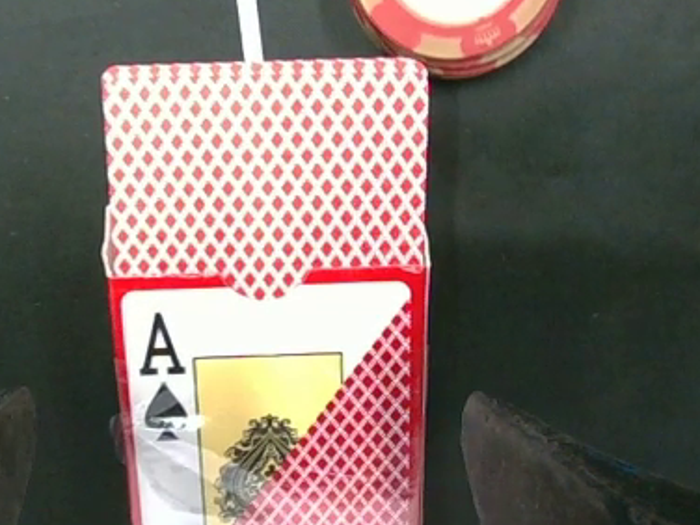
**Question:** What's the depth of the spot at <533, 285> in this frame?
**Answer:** 6.9 in.

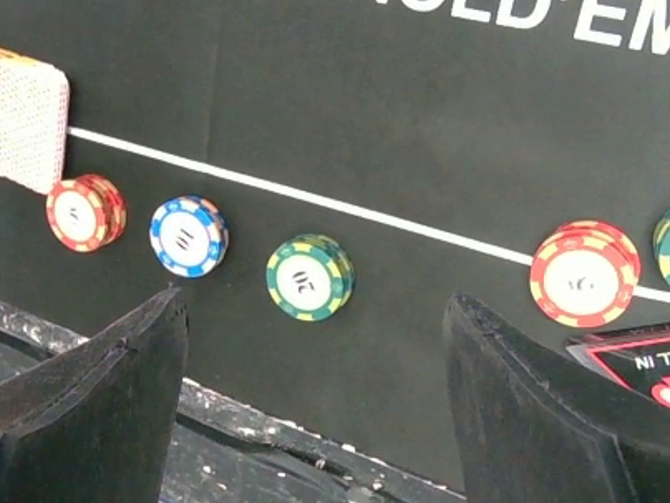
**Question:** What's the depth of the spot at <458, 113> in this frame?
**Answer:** 10.8 in.

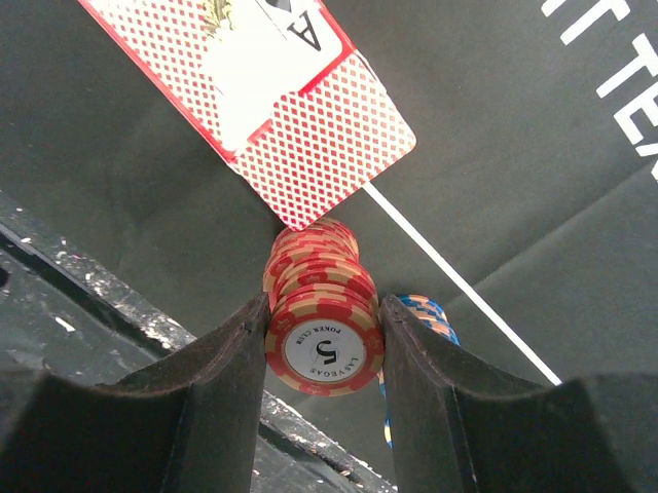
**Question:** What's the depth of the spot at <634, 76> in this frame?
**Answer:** 6.2 in.

